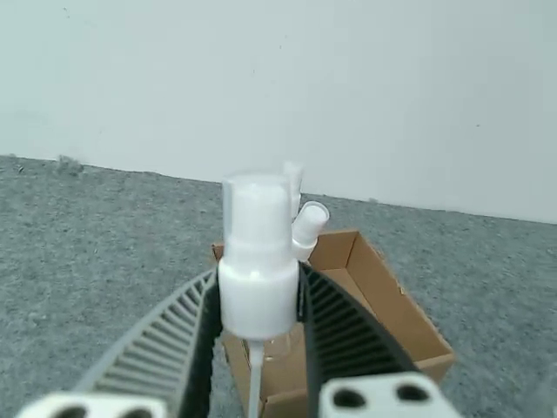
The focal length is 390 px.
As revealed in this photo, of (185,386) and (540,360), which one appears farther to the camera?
(540,360)

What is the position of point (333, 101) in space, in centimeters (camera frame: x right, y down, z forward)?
(6.9, -13.4, 47.9)

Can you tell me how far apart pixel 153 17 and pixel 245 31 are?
9.7 centimetres

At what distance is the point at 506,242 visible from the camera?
52.2 centimetres

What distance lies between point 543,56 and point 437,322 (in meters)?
0.332

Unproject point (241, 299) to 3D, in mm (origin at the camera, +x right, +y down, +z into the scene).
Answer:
(-10, 26, 114)

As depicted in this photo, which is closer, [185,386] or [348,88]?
[185,386]

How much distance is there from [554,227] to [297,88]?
430 mm

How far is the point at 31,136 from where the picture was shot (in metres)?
0.480

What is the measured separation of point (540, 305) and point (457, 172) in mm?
197

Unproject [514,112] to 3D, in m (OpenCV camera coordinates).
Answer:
(0.298, -0.123, 0.495)

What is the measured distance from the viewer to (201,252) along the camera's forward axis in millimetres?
407

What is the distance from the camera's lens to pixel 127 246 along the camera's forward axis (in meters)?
0.397

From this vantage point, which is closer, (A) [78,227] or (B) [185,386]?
(B) [185,386]

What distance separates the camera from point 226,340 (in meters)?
0.322

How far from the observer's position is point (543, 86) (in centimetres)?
47.5

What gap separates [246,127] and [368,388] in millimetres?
443

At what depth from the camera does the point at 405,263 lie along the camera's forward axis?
0.447m

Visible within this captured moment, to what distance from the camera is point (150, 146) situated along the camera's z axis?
0.499 m

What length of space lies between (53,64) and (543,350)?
1.926ft

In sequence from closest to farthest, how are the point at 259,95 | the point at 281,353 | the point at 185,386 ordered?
the point at 185,386 → the point at 281,353 → the point at 259,95

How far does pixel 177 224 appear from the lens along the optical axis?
438 mm

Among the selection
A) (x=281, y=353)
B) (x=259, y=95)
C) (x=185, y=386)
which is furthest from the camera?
(x=259, y=95)
